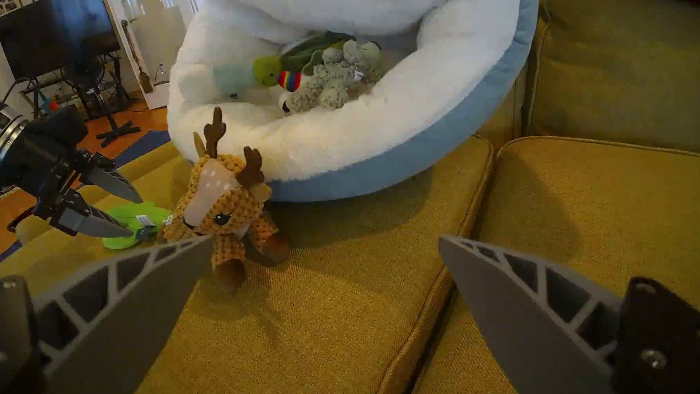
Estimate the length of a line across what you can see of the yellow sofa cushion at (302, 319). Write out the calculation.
Actual size: about 16.6 cm
Endpoints: (243, 285), (407, 381)
Size in pixels = sqrt((407 - 243)^2 + (381 - 285)^2) = 190 px
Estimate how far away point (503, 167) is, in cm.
42.8
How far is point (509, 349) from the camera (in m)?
0.071
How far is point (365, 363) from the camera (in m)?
0.254
